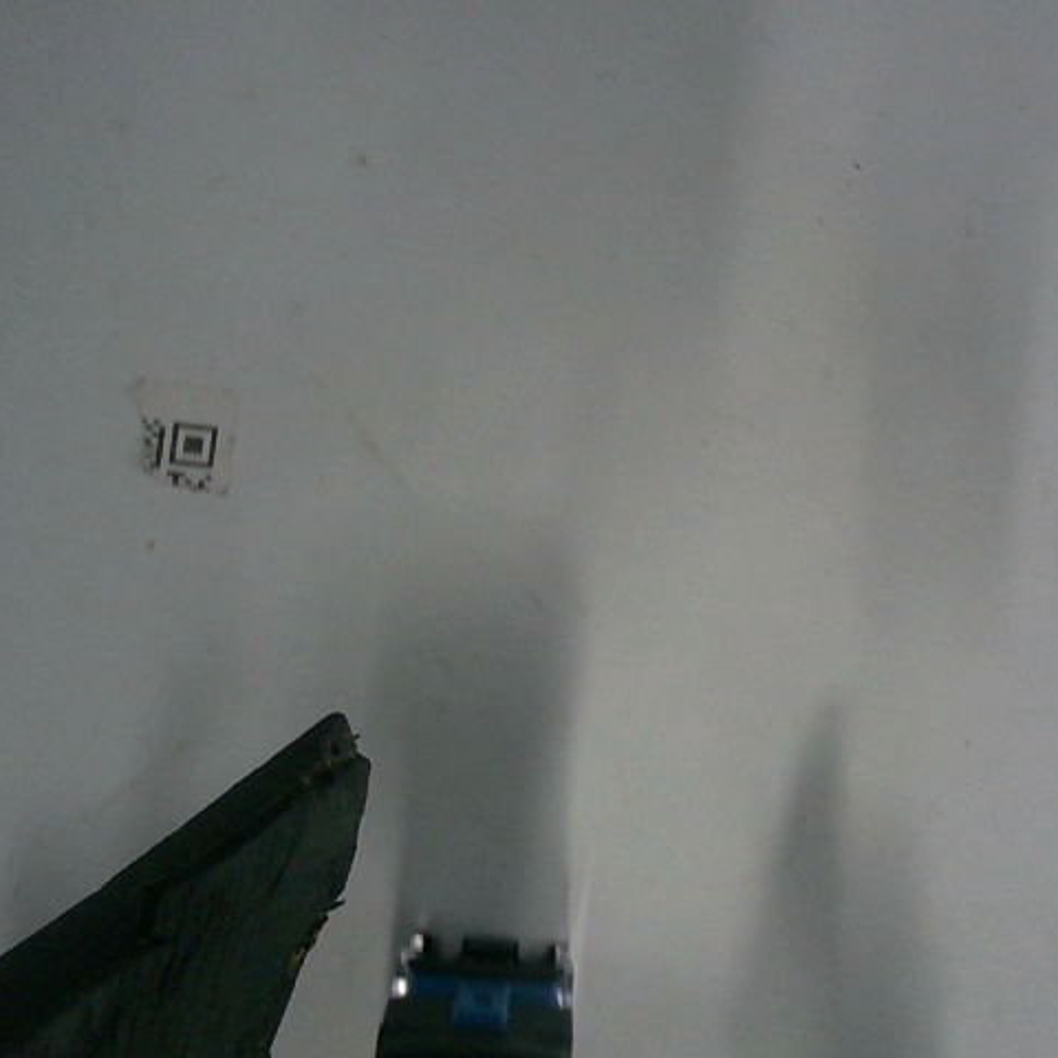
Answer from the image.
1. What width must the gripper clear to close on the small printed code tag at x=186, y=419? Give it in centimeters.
My estimate is 1.6 cm.
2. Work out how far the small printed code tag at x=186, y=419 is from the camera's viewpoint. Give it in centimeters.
It's about 16.1 cm away.
